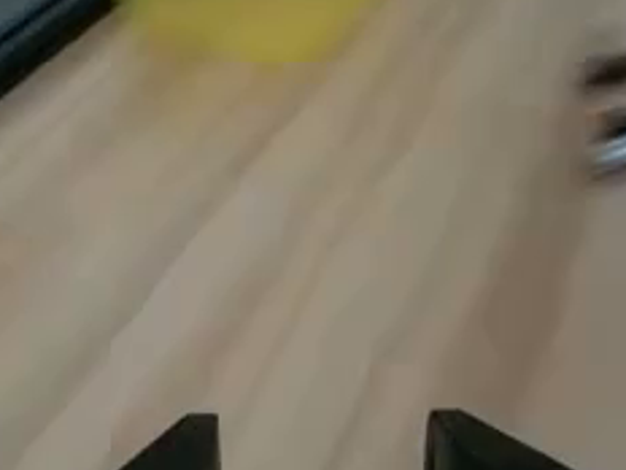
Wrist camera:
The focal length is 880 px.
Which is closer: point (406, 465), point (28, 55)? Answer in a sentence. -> Point (406, 465) is nearer.
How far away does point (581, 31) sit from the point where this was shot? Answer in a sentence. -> It's roughly 511 millimeters from the lens.
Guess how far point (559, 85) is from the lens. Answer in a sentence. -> The camera is 464 millimeters from point (559, 85).
